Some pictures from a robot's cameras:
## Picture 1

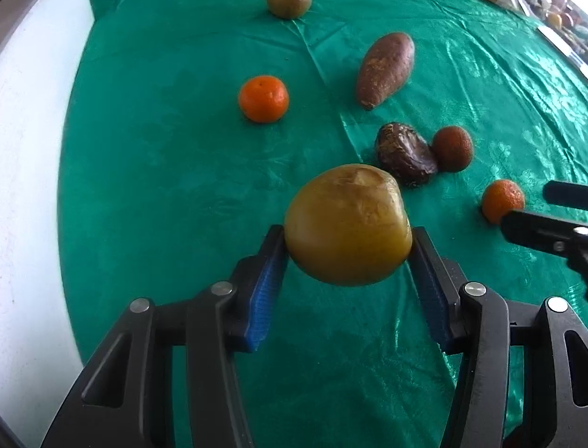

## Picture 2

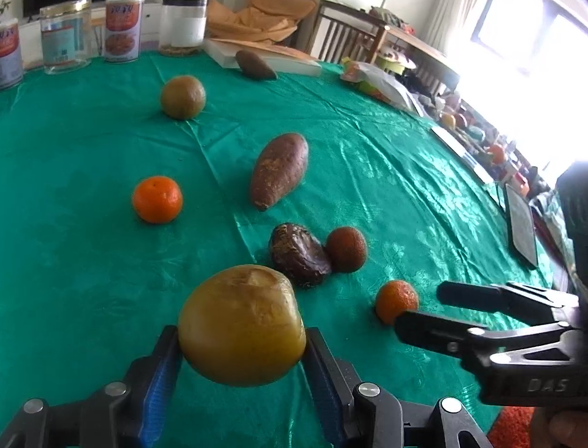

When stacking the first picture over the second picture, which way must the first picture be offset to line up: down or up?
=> down
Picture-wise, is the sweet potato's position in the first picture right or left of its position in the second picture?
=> right
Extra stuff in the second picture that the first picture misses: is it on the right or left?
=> right
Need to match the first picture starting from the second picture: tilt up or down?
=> down
